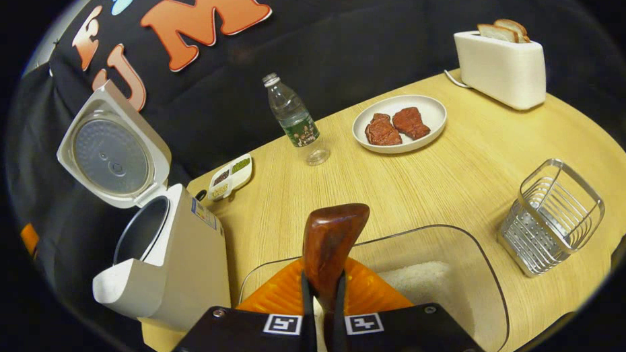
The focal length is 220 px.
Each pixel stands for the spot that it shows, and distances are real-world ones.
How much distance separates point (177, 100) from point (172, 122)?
9.0 cm

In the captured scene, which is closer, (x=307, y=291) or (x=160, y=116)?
(x=307, y=291)

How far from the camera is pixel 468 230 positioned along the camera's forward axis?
20.0 centimetres

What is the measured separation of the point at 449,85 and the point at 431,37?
195mm

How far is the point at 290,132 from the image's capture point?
1.264 ft

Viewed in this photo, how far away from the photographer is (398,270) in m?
0.213

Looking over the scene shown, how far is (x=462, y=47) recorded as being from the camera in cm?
30.5

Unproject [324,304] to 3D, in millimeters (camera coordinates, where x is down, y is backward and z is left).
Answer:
(89, -109, -6)

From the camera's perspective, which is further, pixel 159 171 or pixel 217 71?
pixel 217 71

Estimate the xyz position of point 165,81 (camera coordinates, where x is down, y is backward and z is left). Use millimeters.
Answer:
(-317, -484, 460)

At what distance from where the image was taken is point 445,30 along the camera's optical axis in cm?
41.4

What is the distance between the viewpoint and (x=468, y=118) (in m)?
0.327

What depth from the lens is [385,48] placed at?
47.9cm

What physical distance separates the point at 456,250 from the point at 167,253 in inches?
13.26

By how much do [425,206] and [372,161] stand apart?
14.7 cm

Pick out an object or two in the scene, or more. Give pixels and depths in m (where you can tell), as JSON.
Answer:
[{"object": "wooden spoon", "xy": [330, 244], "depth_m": 0.094}, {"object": "metal holder", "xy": [551, 215]}, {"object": "clear rice tray", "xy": [481, 278]}, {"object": "light wooden tabletop", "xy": [427, 185], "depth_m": 0.280}]

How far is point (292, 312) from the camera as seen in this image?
0.080 meters

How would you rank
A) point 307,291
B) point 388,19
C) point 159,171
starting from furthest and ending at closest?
point 388,19
point 159,171
point 307,291
